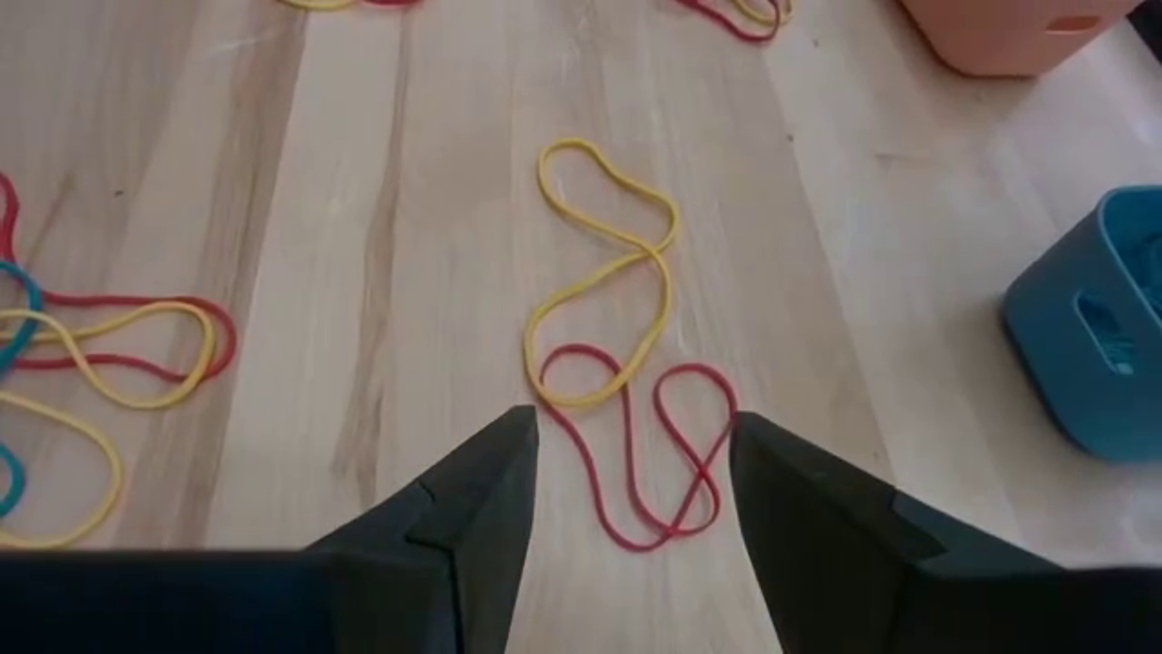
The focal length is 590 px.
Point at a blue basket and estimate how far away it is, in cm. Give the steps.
Location: (1083, 326)
Edges: (1082, 220), (1082, 445)
Span in pixels = 445 - 220 = 225 px
Real span ≈ 8.9 cm
Depth = focal length · real span / span in pixels = 590 · 8.9 / 225 = 23.3 cm
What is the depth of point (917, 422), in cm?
23.3
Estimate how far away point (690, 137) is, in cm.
28.5
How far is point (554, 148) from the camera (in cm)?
26.5
